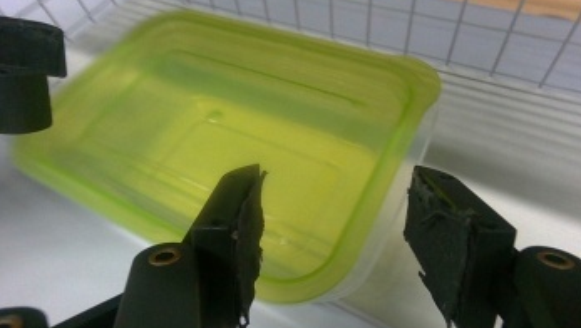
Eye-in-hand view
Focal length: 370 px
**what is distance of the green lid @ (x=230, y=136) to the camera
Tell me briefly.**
The depth at the green lid @ (x=230, y=136) is 21 centimeters.

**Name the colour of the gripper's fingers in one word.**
Black

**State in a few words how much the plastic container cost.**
Can't tell from the photo.

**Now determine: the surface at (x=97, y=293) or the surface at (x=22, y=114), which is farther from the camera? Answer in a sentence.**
Seen from the camera, of the surface at (x=97, y=293) and the surface at (x=22, y=114) the further one is the surface at (x=97, y=293).

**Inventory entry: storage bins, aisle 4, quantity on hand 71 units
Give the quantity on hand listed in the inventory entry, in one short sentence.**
The quantity on hand is 71 units.

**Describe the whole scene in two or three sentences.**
A rectangular plastic container with a translucent green lid sits on a pale surface, next to a wire grid. The black, worn-looking fingers of a gripper reach into the view from the bottom, and another dark part shows at the left edge.

